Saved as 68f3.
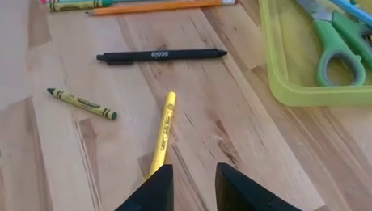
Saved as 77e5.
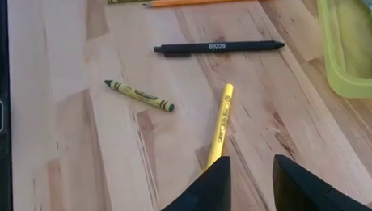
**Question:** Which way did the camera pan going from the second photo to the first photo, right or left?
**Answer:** right

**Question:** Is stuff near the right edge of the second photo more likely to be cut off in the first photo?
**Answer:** no

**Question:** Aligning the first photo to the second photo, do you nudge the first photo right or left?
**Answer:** right

